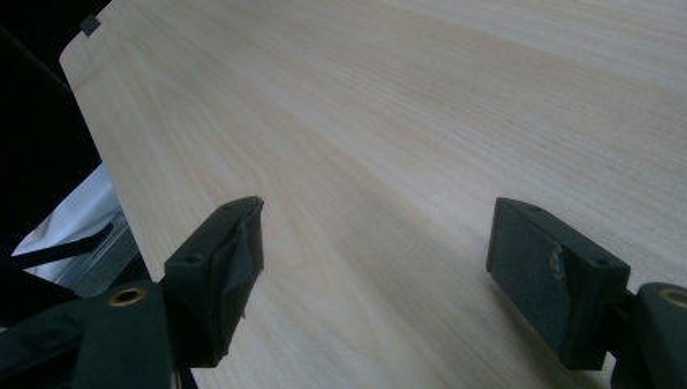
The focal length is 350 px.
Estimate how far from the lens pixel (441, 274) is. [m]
0.124
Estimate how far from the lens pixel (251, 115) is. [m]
0.203
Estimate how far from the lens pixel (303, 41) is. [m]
0.209
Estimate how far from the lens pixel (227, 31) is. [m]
0.252
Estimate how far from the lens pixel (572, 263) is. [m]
0.067
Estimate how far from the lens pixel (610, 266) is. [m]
0.062
